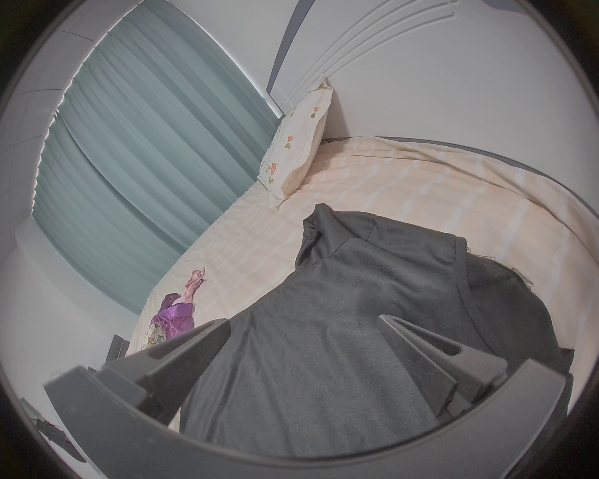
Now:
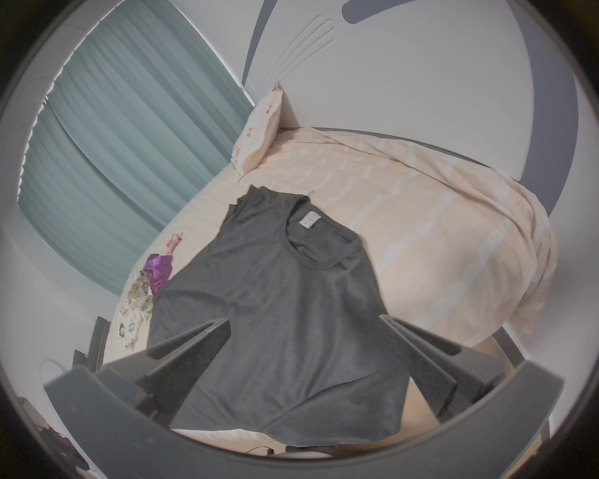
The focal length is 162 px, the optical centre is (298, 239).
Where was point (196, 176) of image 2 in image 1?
[218, 195]
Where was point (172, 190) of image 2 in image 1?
[192, 211]
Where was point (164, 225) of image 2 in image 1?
[184, 247]
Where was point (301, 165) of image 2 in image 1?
[383, 191]
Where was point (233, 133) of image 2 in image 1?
[258, 149]
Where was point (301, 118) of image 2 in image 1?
[353, 125]
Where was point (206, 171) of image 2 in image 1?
[229, 191]
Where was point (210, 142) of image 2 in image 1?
[233, 159]
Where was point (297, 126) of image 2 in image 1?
[346, 136]
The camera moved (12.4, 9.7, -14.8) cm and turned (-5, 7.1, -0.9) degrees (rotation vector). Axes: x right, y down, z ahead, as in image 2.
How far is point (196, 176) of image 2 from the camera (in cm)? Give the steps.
Match in image 1: (218, 195)
Lens distortion: too large to triangulate
Estimated depth ≈ 138.4 cm
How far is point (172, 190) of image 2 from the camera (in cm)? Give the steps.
Match in image 1: (192, 211)
Lens distortion: too large to triangulate
Estimated depth ≈ 134.0 cm
